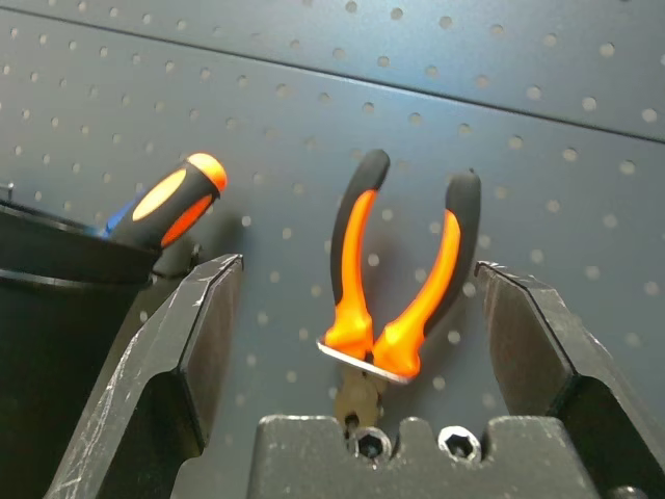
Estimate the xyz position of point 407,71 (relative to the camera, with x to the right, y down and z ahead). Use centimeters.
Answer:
(4.1, -9.0, 20.9)

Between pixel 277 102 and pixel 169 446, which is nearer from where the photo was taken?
pixel 169 446

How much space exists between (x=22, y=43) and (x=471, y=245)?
314 millimetres

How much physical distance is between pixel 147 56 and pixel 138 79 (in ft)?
0.05

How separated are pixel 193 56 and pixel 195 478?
0.25 metres

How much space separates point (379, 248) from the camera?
0.21 m

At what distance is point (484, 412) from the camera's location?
7.69 inches

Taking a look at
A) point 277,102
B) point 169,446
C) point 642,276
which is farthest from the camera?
point 277,102

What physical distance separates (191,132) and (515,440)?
9.03 inches

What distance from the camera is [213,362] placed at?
0.10 meters

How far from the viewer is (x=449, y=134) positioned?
0.668ft

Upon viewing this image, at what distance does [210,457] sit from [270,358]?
2.81 inches

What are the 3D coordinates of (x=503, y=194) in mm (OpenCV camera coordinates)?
(84, -25, 197)

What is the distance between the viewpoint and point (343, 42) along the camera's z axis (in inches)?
8.55

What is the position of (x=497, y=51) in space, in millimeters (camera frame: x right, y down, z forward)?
(82, -95, 199)

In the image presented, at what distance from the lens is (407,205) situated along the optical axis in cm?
20.8

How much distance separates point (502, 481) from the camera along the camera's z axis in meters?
0.06

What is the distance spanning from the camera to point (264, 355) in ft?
0.74

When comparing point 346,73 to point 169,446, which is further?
point 346,73

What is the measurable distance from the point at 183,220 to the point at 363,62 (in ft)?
0.40

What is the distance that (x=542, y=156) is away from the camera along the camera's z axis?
0.19 metres

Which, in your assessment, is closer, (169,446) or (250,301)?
(169,446)

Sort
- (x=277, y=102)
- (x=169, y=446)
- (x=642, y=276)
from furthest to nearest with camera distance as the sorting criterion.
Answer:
1. (x=277, y=102)
2. (x=642, y=276)
3. (x=169, y=446)
